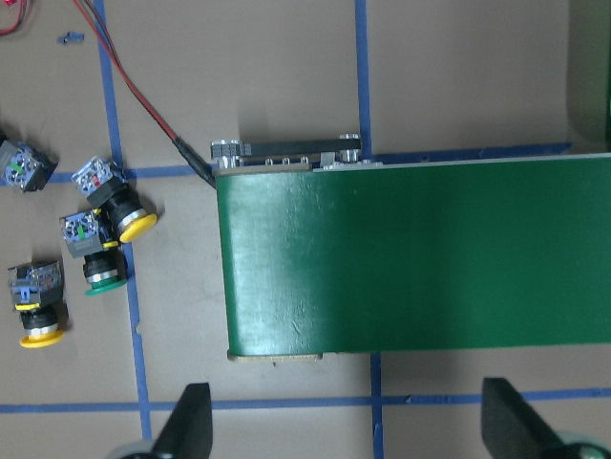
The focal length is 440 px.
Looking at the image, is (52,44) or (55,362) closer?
(52,44)

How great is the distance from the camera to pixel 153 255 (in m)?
0.44

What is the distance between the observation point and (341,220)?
13.95 inches

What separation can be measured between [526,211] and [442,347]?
127mm

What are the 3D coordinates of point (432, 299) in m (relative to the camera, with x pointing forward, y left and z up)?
(0.359, -0.101, -0.055)

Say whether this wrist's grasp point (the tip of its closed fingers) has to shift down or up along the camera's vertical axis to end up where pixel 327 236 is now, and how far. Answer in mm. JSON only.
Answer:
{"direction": "up", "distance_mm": 53}

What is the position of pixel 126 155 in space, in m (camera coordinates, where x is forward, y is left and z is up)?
(0.430, 0.176, 0.074)

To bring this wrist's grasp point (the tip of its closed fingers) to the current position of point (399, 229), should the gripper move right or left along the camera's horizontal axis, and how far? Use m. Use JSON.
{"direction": "right", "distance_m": 0.061}

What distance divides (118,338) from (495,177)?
38.8 centimetres

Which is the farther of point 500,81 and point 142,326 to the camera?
point 142,326

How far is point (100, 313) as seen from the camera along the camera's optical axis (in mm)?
454

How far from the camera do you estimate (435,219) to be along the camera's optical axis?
0.35m

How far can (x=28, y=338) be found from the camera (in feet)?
1.43

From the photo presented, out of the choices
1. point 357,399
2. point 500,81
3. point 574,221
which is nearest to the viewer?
point 574,221

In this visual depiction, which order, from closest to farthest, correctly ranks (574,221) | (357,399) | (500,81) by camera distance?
(574,221) → (500,81) → (357,399)

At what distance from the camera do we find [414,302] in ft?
1.18

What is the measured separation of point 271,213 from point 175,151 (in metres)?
0.14

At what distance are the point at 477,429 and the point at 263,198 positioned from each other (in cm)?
32.2

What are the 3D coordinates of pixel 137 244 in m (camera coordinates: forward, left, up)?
(0.441, 0.170, -0.013)

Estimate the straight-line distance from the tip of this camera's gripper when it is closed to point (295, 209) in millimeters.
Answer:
210

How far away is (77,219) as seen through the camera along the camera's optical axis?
0.41m

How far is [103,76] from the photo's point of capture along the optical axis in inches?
16.48

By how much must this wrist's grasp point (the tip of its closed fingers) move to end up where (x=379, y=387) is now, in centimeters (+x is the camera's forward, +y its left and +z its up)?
(28.7, -6.0, -10.0)

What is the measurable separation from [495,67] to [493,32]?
31 mm

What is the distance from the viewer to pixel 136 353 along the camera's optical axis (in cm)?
45.6

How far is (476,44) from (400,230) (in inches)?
7.48

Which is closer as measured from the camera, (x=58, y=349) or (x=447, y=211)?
(x=447, y=211)
